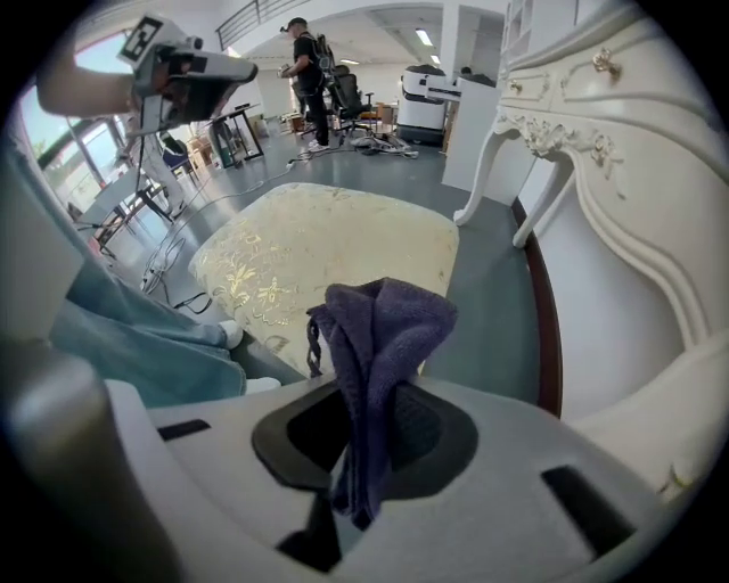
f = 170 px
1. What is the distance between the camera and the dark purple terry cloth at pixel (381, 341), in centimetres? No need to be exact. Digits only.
9
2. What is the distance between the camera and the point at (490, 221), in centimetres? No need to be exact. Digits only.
91
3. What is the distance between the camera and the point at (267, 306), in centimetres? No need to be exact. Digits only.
14
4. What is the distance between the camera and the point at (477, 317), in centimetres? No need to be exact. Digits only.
58
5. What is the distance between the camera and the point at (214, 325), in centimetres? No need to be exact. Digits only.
50
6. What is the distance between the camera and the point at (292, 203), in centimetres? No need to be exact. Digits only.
23
